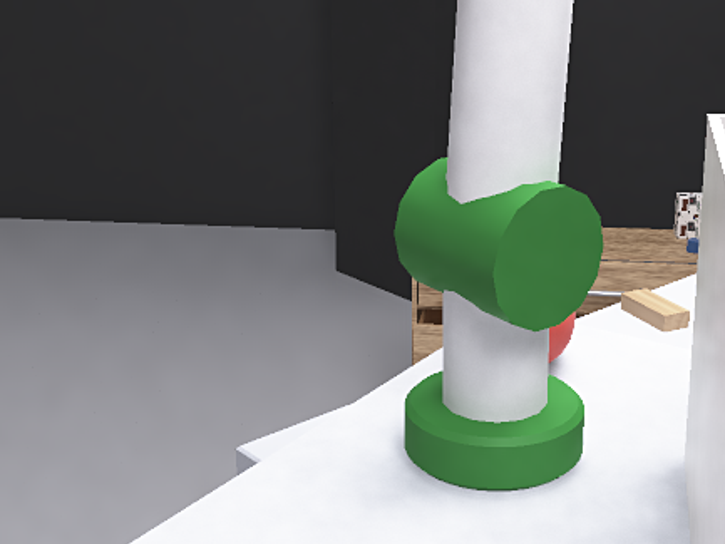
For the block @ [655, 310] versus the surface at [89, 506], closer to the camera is the block @ [655, 310].
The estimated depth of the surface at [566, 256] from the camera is 0.655 meters.
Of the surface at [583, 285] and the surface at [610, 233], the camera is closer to the surface at [583, 285].
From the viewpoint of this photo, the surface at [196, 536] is 0.646 meters away.
